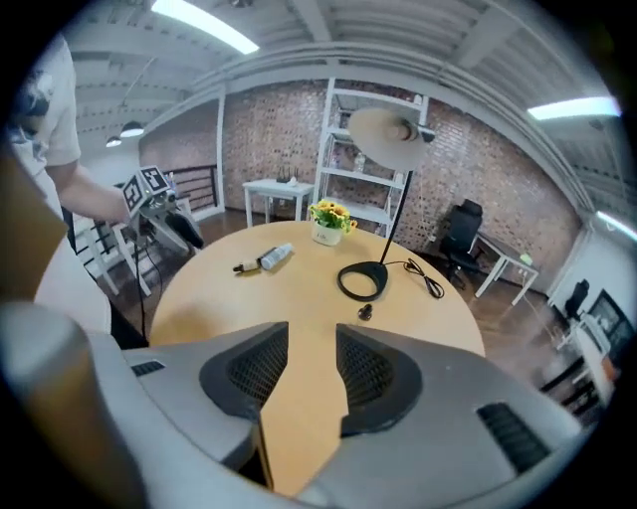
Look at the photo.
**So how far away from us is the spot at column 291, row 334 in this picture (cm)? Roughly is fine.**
29

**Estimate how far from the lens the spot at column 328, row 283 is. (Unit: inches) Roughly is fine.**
17

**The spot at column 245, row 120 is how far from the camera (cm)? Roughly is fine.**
208

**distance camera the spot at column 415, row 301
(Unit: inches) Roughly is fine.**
16

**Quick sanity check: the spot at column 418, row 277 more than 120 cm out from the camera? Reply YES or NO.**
NO

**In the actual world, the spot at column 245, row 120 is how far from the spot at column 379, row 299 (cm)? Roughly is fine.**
333

